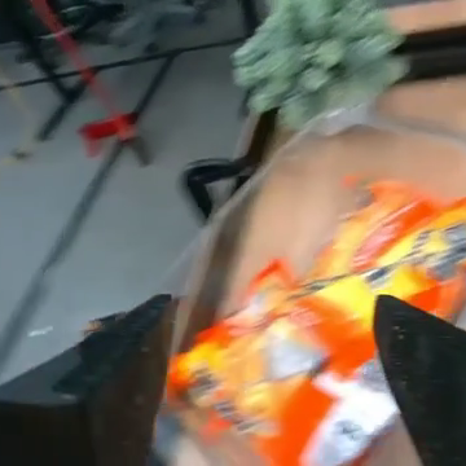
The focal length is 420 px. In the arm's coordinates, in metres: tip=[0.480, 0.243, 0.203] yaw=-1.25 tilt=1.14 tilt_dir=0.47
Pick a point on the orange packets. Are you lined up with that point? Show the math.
Orange packets: pixel (359, 311)
Where the gripper would land, going straight down: (326, 428)
Offset right in the image: about 0.023 m
Offset up in the image: about 0.045 m
Image right, in the arm's axes = (cos(yaw), sin(yaw)) = (cos(-1.25), sin(-1.25)) = (0.315, -0.949)
Image up, in the arm's axes = (-sin(yaw), cos(yaw)) = (0.949, 0.315)
Move = offset right * image right + offset up * image up = 0.023 * (0.315, -0.949) + 0.045 * (0.949, 0.315) = (0.050, -0.008) m
Target = tip + move = (0.480, 0.243) + (0.050, -0.008) = (0.530, 0.235) m
Length of the move = sqrt(0.050^2 + (-0.008)^2) = 0.051 m
Lined up (within 0.02 m)? 0.051 >= 0.02, so no
